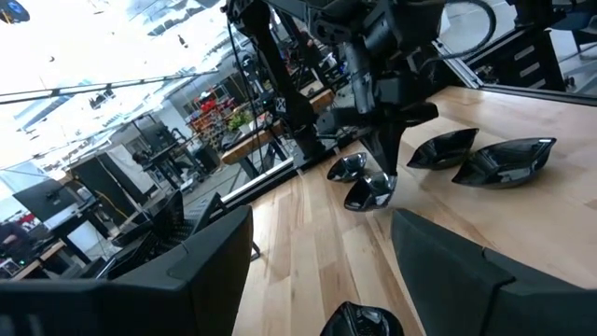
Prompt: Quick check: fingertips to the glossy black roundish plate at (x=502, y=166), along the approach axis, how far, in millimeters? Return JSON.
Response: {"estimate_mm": 248}

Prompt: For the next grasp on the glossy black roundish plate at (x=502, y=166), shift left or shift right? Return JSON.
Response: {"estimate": "right"}

